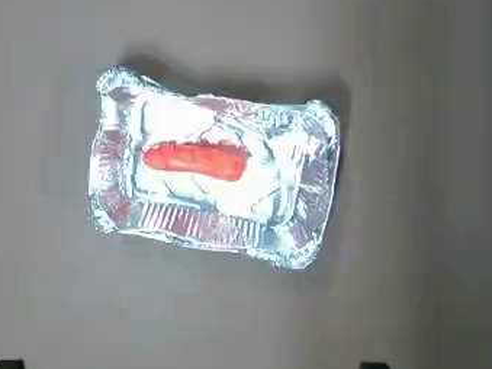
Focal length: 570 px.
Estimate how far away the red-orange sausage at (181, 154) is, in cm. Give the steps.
Physical span ~ 9.4 cm
Edges: (146, 149), (245, 164)
Apparent span = sqrt((245 - 146)**2 + (164 - 149)**2) = 100 px
Depth = focal length * physical span / apparent span = 570 * 9.4 / 100 = 53.6 cm
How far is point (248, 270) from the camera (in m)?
0.579
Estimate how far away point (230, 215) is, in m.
0.543
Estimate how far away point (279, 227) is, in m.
0.538
